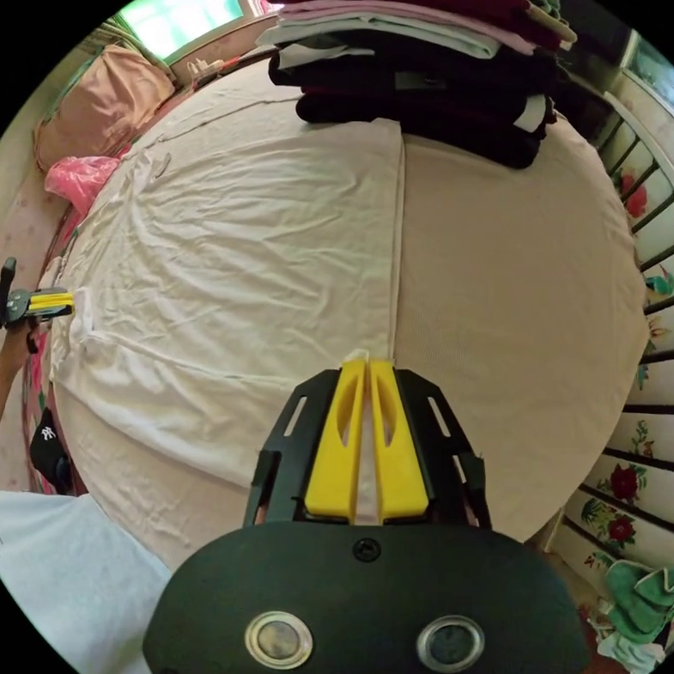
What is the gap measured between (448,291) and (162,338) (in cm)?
32.4

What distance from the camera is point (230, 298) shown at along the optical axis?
245mm

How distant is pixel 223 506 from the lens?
20.2cm

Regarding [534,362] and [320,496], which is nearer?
[320,496]

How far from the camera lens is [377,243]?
22.4cm

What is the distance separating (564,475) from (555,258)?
22.9cm

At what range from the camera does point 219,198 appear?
11.42 inches

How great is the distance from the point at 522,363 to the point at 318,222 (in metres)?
0.244

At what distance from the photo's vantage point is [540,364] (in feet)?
0.559

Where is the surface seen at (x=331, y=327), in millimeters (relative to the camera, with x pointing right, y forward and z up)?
(-5, 214, 9)

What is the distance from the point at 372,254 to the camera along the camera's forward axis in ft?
0.729

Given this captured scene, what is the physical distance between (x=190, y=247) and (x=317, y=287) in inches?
7.78

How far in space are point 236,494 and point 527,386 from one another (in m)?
0.304

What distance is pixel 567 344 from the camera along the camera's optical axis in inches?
6.56

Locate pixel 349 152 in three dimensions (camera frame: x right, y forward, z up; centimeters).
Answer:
(1.0, 26.3, 23.8)

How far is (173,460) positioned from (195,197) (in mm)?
362

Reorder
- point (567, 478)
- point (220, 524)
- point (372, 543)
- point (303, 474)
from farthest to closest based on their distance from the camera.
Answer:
1. point (220, 524)
2. point (567, 478)
3. point (303, 474)
4. point (372, 543)

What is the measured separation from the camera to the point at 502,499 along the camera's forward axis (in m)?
0.151

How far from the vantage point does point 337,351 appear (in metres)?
0.209

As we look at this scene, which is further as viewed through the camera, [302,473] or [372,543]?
[302,473]

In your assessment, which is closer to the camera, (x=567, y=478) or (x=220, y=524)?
(x=567, y=478)

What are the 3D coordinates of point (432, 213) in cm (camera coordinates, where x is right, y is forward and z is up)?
(9.5, 22.3, 13.2)

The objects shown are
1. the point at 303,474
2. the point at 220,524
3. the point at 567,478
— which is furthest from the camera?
the point at 220,524
